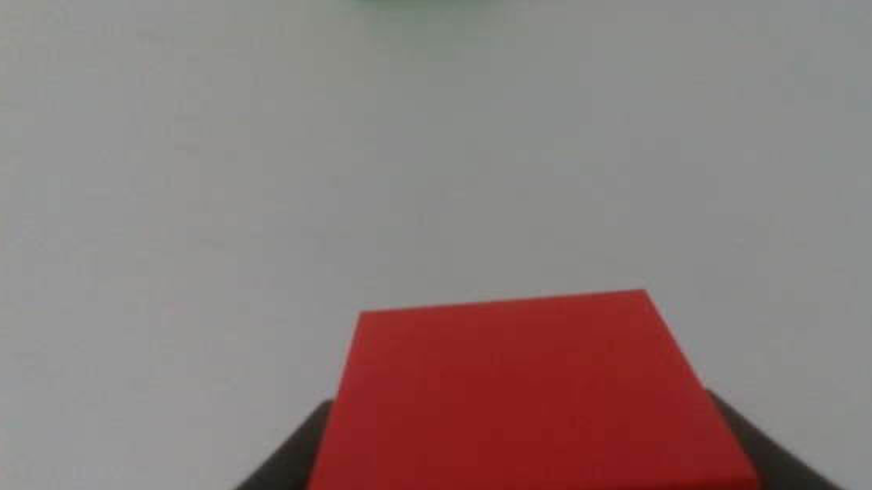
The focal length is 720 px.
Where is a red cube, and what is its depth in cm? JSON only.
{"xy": [527, 413], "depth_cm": 9.5}
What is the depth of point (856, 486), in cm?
25.7
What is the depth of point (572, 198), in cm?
24.4
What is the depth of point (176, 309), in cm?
23.8
